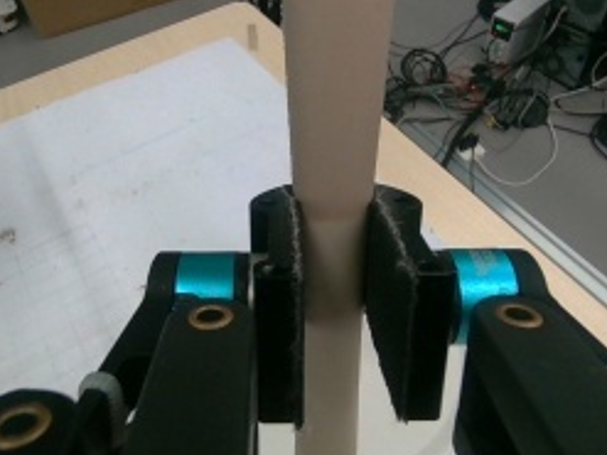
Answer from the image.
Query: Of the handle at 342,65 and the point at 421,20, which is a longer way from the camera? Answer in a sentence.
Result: Of the handle at 342,65 and the point at 421,20, the more distant from the viewpoint is the point at 421,20.
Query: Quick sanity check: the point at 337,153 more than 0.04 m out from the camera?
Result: Yes
